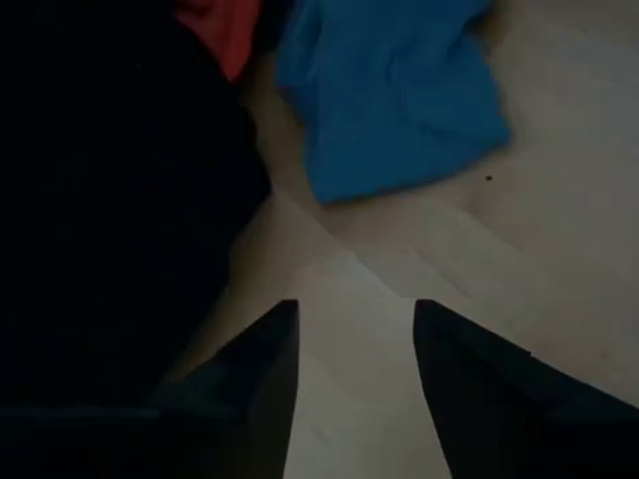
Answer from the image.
Where along the depth axis is the black garment at (45, 200), counting from the camera?
A: 33.1 centimeters B: 15.8 centimeters C: 69.3 centimeters D: 7.5 centimeters
=> B
Is the spot at pixel (609, 347) more remote from the camera than the spot at pixel (503, 418)?
A: Yes B: No
=> A
Estimate the distance from the camera to the spot at pixel (519, 185).
A: 16.8 centimeters B: 25.9 centimeters
=> A
Tell me the distance from the viewpoint to the spot at pixel (292, 319).
A: 2.1 centimeters B: 3.4 centimeters C: 5.6 centimeters D: 9.1 centimeters
=> D
Depth of the spot at pixel (558, 151) from the viewer?
A: 11.0 centimeters B: 16.6 centimeters C: 7.3 centimeters
=> B
How far away from the viewer does the spot at pixel (270, 95) sit?
A: 23.6 centimeters B: 48.3 centimeters C: 203.4 centimeters D: 99.1 centimeters
=> A
How far off is the spot at pixel (553, 314) from whoever took this picture?
A: 26.3 centimeters B: 15.1 centimeters C: 8.7 centimeters
=> B
How far apart, point to point, are the spot at pixel (558, 151) and the black garment at (45, 200)?
A: 10.9 centimeters B: 19.5 centimeters C: 3.4 centimeters D: 6.0 centimeters
=> B
